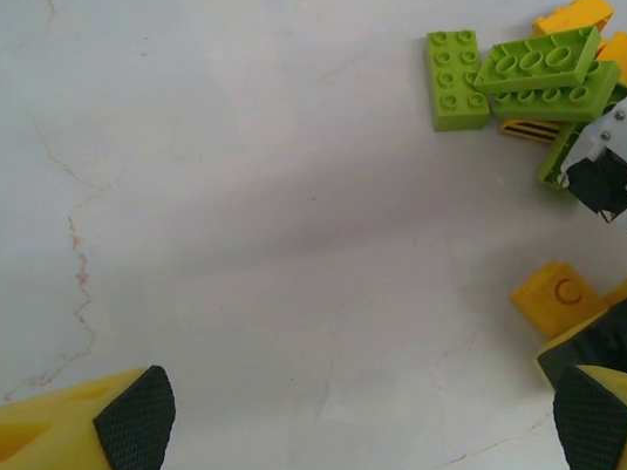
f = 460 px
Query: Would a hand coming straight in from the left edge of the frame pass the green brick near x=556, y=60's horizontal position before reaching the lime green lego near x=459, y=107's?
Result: no
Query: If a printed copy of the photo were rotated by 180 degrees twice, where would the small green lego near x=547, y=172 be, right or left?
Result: right
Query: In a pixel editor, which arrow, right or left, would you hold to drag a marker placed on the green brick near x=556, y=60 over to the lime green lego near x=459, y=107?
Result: left
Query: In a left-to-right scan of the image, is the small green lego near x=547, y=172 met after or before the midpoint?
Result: after
